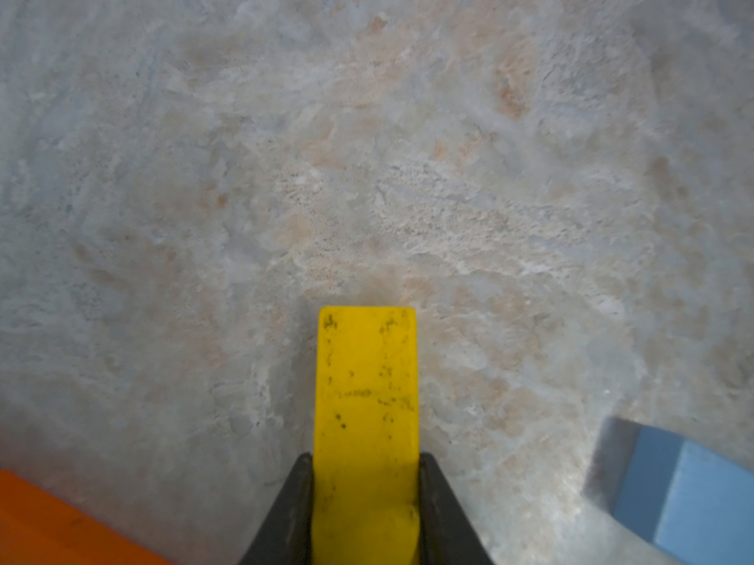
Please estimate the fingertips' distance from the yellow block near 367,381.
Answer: Around 26 mm.
